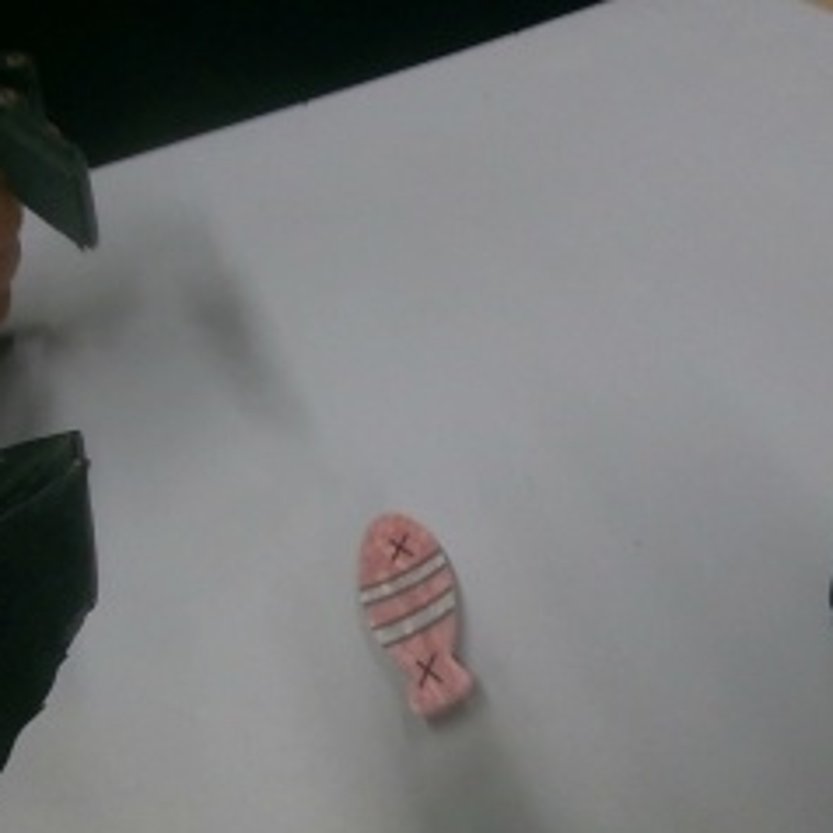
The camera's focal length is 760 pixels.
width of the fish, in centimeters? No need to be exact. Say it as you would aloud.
two centimetres
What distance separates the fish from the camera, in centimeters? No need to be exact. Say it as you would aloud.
twenty centimetres
